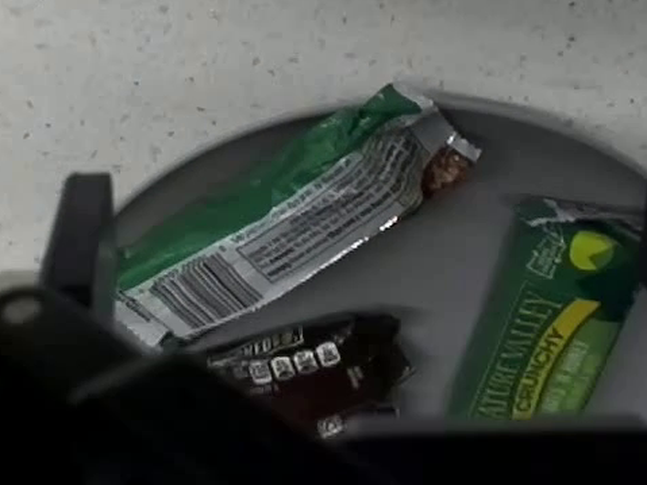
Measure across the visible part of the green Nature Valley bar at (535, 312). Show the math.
True size ≈ 4.4 cm
Edge pixels: (488, 296), (616, 341)
Size in pixels = √((616 - 488)² + (341 - 296)²) = 136 px
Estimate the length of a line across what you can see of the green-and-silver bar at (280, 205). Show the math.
True size ≈ 4.1 cm
Edge pixels: (257, 167), (321, 271)
Size in pixels = √((321 - 257)² + (271 - 167)²) = 122 px
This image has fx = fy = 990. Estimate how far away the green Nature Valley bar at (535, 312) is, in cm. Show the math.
Distance from the camera = focal length · true size / size in pixels = 990 · 4.4 / 136 = 32.0 cm
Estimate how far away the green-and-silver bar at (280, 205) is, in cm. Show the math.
Distance from the camera = focal length · true size / size in pixels = 990 · 4.1 / 122 = 33.3 cm
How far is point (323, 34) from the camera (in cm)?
31.8
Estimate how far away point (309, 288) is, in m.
0.357
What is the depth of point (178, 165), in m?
0.336
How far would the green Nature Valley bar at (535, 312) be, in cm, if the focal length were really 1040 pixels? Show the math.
Distance from the camera = focal length · true size / size in pixels = 1040 · 4.4 / 136 = 33.6 cm
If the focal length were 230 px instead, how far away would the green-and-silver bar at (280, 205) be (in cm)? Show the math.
Distance from the camera = focal length · true size / size in pixels = 230 · 4.1 / 122 = 7.7 cm
